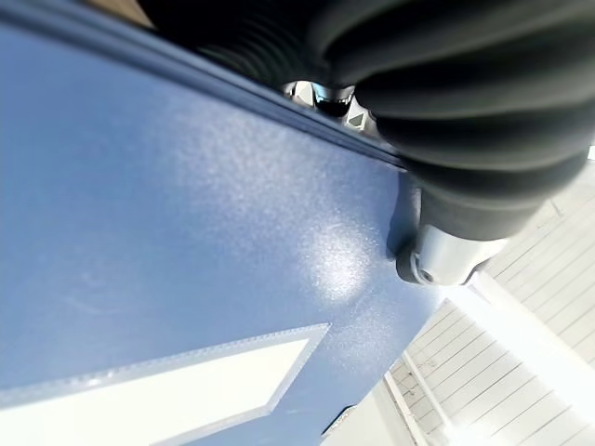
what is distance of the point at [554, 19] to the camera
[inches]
1.2 inches
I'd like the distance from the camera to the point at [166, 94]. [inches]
1.6 inches
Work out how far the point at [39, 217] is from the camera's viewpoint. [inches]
1.7 inches
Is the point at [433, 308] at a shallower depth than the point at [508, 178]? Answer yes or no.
no
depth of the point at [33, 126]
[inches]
1.4 inches
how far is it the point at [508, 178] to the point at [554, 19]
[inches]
1.3 inches
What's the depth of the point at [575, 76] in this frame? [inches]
1.3 inches
